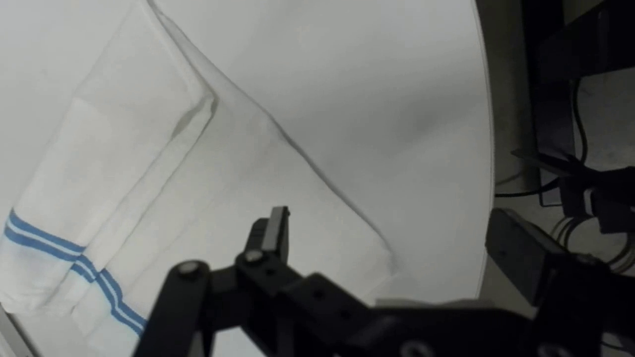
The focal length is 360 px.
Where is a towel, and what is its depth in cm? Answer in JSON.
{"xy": [137, 115], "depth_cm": 31.4}
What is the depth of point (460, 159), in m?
0.236
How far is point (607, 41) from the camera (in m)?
0.443
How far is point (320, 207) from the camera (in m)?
0.275
